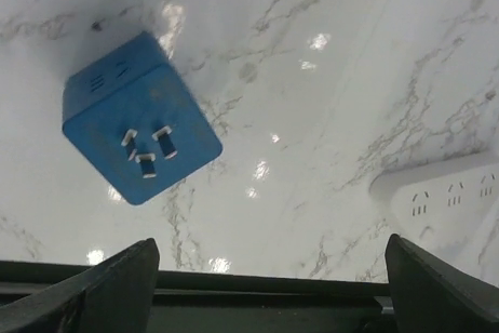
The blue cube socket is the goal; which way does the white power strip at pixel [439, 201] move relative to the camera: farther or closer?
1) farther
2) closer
2)
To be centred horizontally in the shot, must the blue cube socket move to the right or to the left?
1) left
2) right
2)
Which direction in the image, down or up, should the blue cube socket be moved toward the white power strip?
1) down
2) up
1)
